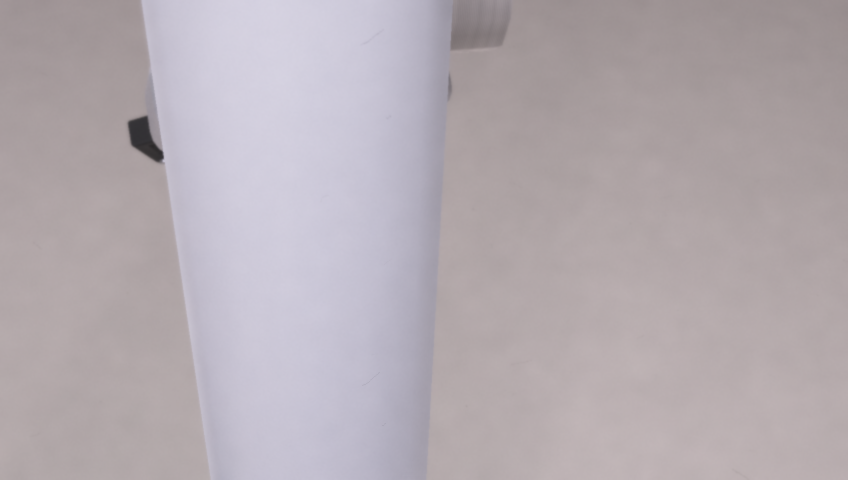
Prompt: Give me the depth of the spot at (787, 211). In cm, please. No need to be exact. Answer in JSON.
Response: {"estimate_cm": 109}

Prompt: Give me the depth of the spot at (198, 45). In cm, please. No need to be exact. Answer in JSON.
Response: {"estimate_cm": 20}

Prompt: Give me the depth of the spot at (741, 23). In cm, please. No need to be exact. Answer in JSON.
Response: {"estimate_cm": 157}

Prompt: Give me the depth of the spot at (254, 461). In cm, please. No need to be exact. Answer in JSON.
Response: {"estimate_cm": 28}

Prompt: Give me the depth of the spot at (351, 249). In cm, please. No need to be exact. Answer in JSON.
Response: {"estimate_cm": 23}

